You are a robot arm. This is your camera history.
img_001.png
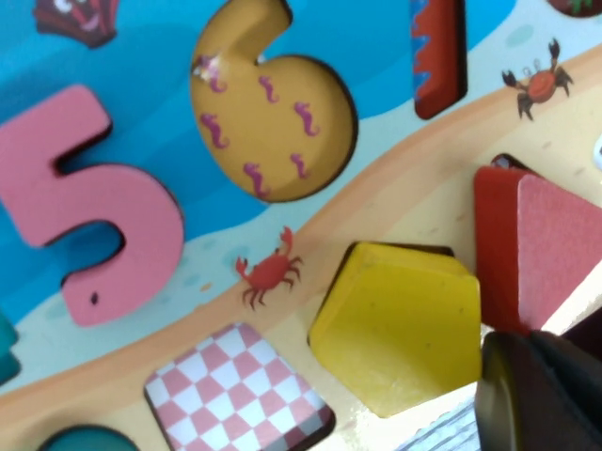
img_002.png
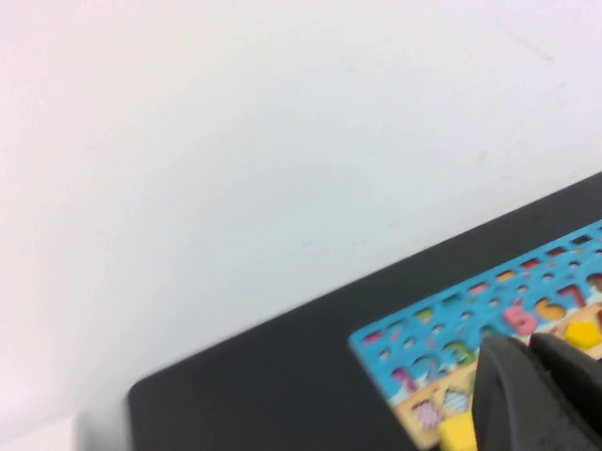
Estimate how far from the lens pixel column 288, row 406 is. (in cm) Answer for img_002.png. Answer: 64.6 cm
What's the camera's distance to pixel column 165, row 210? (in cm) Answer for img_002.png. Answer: 65.6 cm
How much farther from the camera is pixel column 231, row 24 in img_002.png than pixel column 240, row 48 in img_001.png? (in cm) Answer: 47.3 cm
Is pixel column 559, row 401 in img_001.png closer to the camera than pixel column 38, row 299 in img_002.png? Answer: yes
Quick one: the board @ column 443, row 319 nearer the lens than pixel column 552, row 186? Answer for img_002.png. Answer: yes
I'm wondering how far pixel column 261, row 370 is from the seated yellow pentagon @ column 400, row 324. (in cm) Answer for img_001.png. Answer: 3.3 cm
